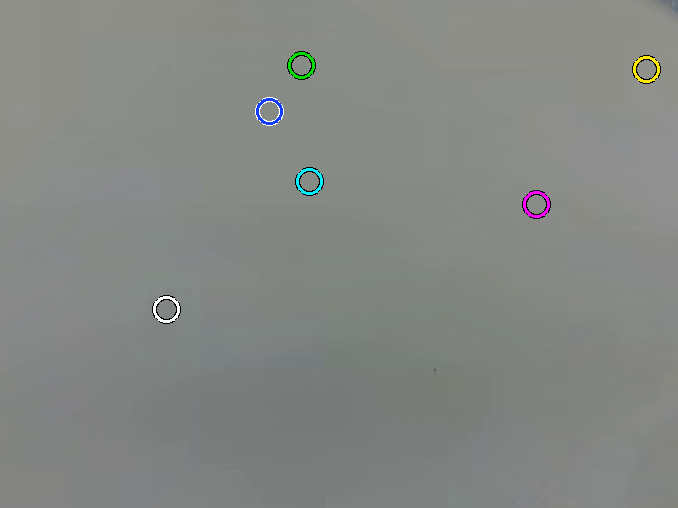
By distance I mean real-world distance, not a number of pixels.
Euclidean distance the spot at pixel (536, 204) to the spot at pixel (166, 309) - 177 mm
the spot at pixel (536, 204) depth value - 546 mm
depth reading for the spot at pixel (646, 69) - 582 mm
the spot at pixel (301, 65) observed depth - 586 mm
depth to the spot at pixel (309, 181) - 553 mm
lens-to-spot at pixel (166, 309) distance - 520 mm
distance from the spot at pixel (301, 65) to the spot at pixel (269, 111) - 32 mm
